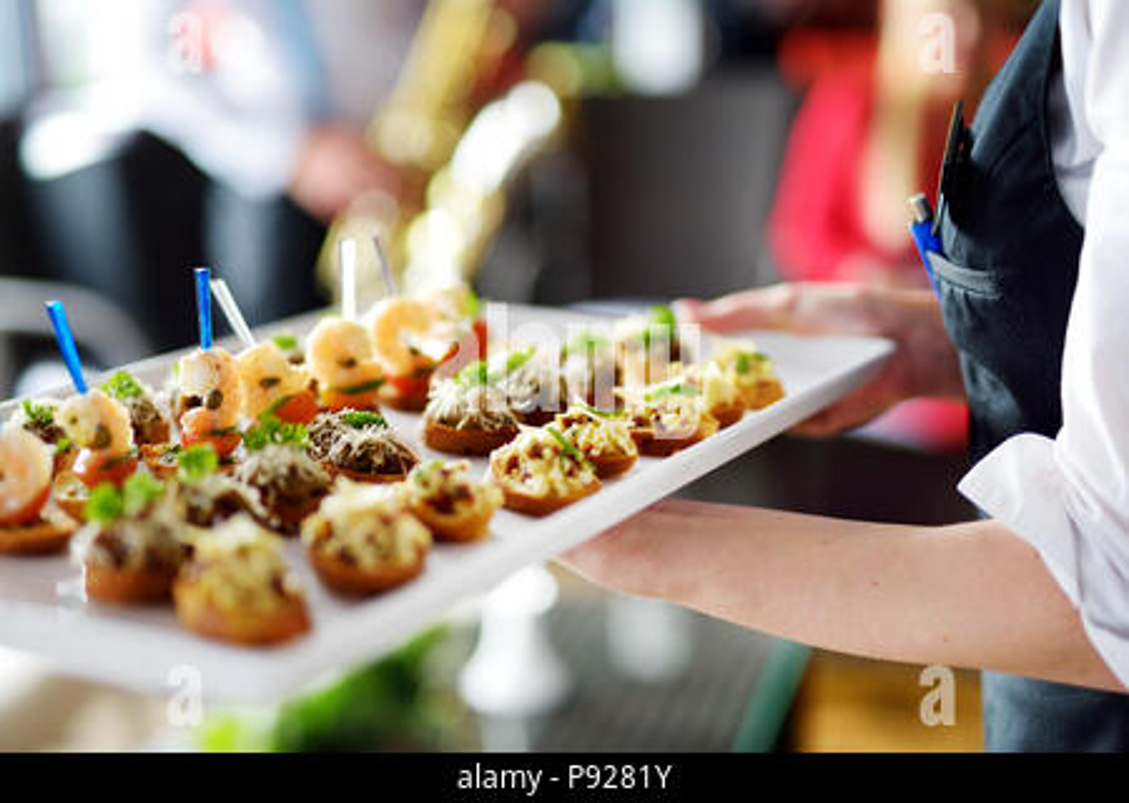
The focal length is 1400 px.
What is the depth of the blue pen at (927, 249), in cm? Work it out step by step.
Edge pixels: (916, 194), (937, 294)
True size parallel to the image plane ≈ 5.1 cm
Size in pixels = sqrt((937 - 916)^2 + (294 - 194)^2) = 102 px
Depth = focal length * true size / size in pixels = 1400 * 5.1 / 102 = 70.0 cm
